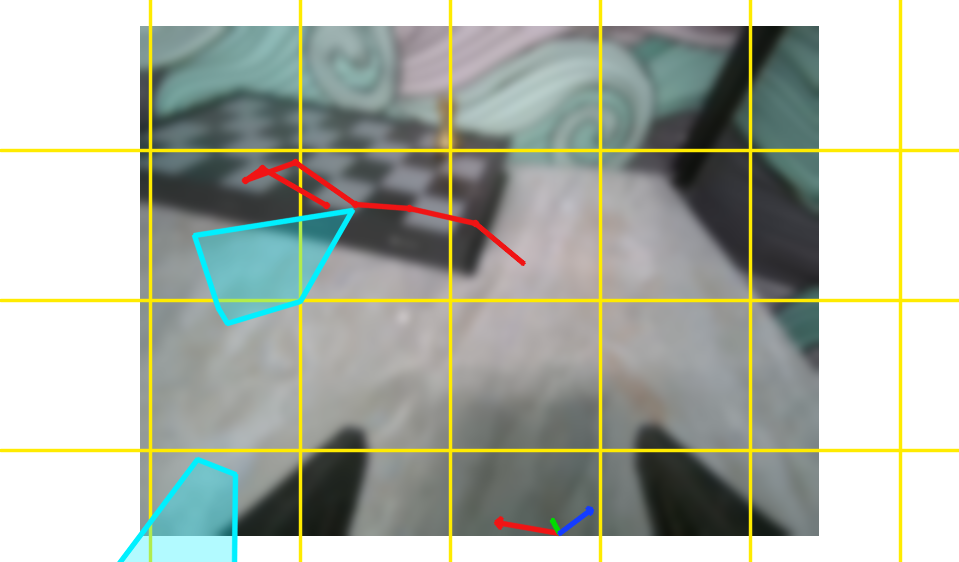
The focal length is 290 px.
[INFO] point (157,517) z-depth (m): 0.14
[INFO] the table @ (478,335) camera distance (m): 0.20
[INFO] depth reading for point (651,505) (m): 0.09
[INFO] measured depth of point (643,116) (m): 0.38
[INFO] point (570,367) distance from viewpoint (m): 0.19
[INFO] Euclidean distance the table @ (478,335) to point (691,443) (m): 0.14
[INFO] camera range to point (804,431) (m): 0.17
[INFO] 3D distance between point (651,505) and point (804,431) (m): 0.17
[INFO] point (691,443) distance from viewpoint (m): 0.16
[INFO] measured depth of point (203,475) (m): 0.15
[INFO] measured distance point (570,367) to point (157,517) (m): 0.21
